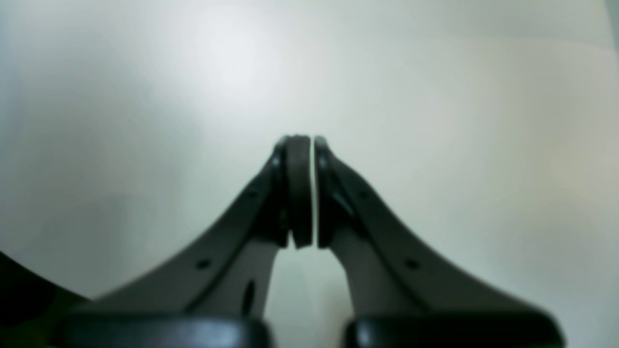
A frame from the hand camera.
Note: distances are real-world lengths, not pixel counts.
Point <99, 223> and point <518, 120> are 33 cm apart.
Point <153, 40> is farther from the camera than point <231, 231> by 13 cm.
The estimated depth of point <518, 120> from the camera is 22 cm.
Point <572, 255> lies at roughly 20 cm from the camera.
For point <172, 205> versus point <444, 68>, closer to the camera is point <172, 205>.
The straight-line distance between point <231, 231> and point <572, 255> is 27 cm.
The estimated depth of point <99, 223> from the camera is 18 cm.
